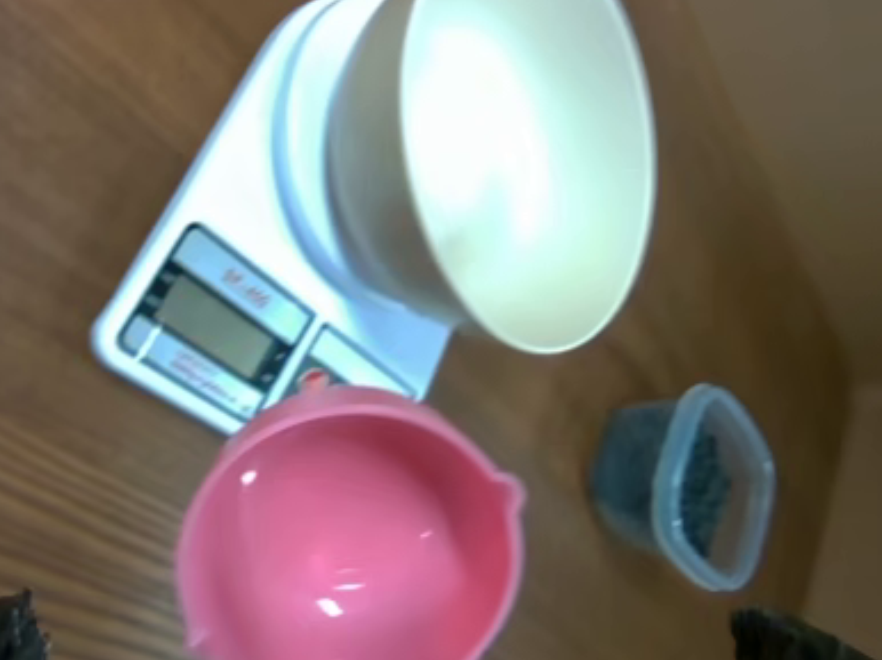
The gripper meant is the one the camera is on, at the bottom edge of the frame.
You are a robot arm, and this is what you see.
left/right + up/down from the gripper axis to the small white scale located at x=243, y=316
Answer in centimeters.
left by 6; down by 3
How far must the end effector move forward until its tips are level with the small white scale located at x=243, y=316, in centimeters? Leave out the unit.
21
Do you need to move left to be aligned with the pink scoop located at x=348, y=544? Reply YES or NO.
YES.
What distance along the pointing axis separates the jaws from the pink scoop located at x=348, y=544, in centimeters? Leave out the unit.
8
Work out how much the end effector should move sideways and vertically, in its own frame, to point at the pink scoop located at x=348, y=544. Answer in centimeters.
left by 1; down by 4
